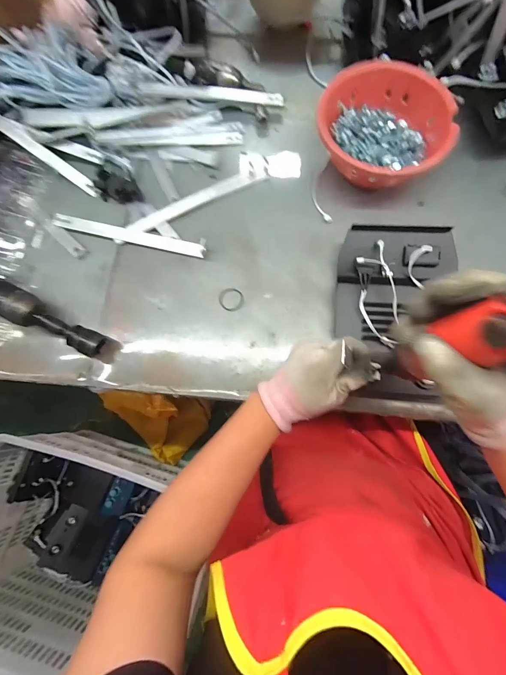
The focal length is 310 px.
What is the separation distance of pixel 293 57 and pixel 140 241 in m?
0.405

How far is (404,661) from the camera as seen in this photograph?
0.588 feet

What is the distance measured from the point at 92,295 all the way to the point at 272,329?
0.803ft

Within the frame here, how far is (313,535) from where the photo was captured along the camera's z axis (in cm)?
27.6

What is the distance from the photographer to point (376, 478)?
0.410 m

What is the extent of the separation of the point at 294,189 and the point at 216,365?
10.88 inches

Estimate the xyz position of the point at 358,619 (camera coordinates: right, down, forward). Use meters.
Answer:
(0.065, 0.172, 0.190)

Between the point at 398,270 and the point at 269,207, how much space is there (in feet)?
0.650

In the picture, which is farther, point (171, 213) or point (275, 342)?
point (171, 213)

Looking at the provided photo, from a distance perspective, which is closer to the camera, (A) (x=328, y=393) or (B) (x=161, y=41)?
(A) (x=328, y=393)

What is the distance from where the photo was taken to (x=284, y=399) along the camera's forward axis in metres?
0.330

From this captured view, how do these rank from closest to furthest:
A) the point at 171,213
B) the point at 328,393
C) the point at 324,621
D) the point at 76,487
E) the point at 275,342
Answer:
the point at 324,621
the point at 328,393
the point at 275,342
the point at 171,213
the point at 76,487

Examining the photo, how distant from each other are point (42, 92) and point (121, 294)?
30.4 cm

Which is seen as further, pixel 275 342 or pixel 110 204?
pixel 110 204

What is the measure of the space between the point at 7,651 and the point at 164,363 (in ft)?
3.297

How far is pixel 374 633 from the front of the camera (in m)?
0.186

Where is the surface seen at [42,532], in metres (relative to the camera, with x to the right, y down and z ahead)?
(-0.627, 0.585, 1.001)

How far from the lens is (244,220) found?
0.431 m

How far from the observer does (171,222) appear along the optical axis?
0.444 m

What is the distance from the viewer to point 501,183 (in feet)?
1.378

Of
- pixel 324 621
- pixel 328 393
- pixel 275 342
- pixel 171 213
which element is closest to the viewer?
pixel 324 621

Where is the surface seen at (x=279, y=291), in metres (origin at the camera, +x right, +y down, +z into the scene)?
(0.037, -0.063, 0.412)

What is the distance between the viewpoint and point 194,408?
1079 mm
